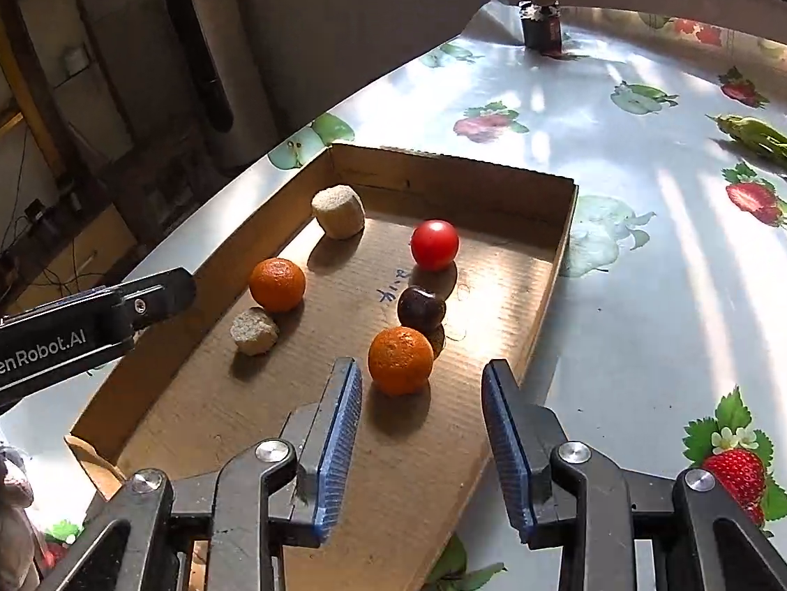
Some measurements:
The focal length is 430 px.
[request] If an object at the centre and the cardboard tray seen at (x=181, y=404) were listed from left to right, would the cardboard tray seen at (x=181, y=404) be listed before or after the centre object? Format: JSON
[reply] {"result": "before"}
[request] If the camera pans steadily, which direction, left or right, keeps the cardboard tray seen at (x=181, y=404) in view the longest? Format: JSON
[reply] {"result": "left"}
